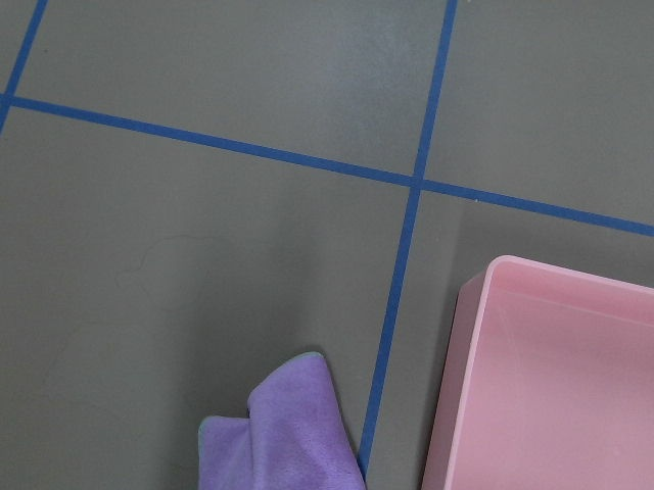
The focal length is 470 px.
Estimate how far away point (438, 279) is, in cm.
42.2
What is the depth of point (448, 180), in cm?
43.6
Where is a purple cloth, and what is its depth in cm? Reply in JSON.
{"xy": [291, 446], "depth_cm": 34.3}
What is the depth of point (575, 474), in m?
0.391
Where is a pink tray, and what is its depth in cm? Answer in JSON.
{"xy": [546, 408], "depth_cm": 40.0}
